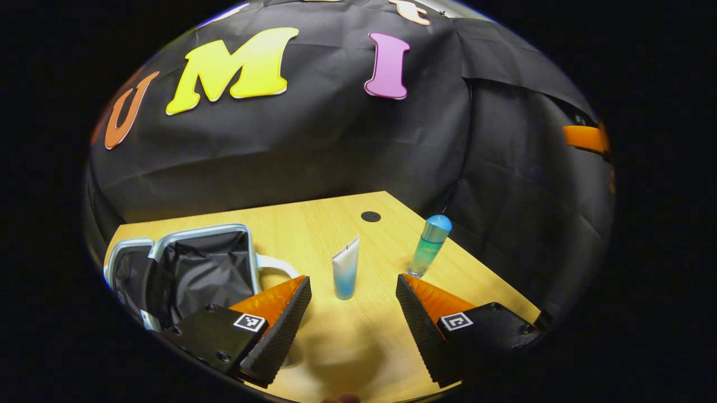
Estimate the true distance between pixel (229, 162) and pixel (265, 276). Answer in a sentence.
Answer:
Pixel (229, 162) and pixel (265, 276) sit about 31.6 cm from each other.
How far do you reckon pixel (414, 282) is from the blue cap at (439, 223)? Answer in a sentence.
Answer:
The real-world distance between pixel (414, 282) and the blue cap at (439, 223) is approximately 11.6 cm.
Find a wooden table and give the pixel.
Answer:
(313, 224)
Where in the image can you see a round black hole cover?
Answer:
(370, 216)
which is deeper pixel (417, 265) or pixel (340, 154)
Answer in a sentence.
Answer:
Comparing pixel (417, 265) with pixel (340, 154), the object at greater depth is pixel (340, 154).
